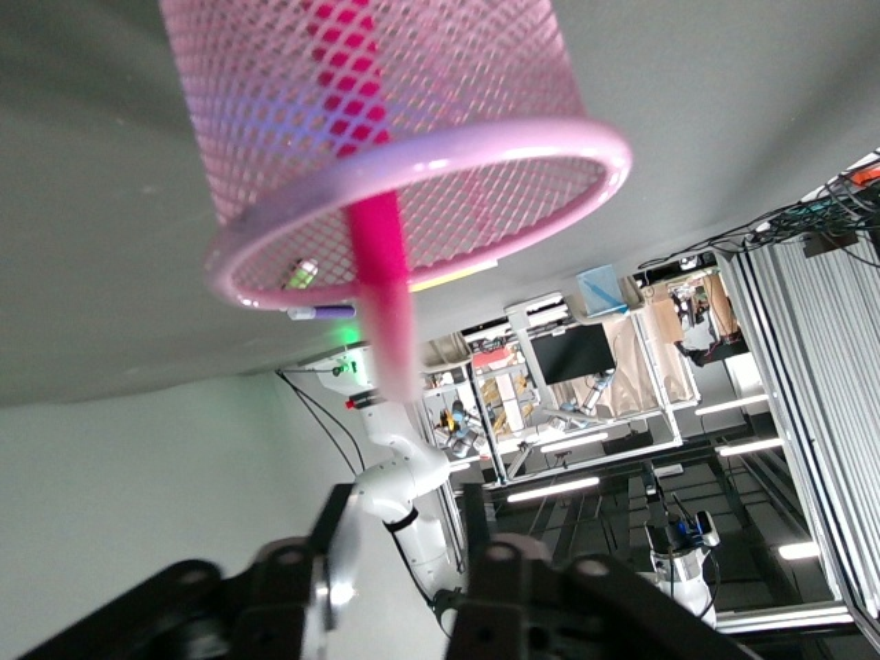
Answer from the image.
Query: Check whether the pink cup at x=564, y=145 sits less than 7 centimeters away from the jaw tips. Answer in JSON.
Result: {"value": false}
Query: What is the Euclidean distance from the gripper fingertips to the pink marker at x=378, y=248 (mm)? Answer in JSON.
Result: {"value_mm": 90}
